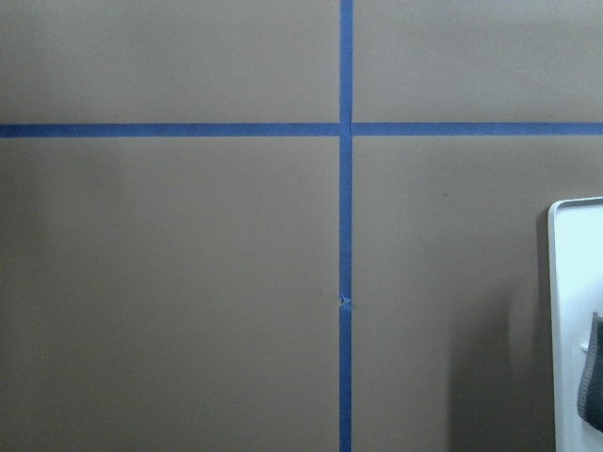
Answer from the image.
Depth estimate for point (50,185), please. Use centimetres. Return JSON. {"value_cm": 33.1}
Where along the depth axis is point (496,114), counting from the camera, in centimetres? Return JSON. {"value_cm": 33.8}
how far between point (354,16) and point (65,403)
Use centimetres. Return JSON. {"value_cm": 37.3}
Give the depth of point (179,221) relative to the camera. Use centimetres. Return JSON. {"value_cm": 33.6}
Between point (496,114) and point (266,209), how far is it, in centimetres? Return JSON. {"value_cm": 19.2}
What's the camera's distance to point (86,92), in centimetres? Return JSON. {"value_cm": 32.7}
